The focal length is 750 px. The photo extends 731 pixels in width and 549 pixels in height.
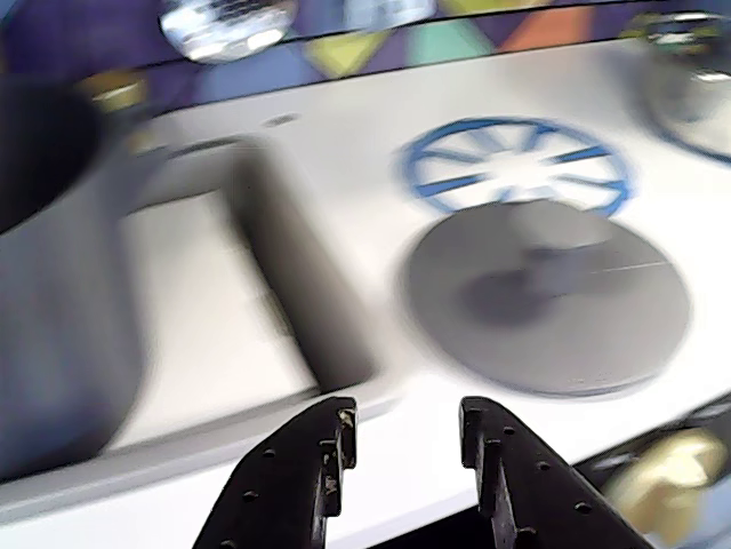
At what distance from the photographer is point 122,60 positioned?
14.40 inches

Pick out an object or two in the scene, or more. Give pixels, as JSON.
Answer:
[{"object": "gray recipient", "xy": [57, 285]}, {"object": "counter", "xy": [343, 138]}, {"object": "blue burner ring", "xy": [514, 165]}, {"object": "lid", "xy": [548, 300]}]
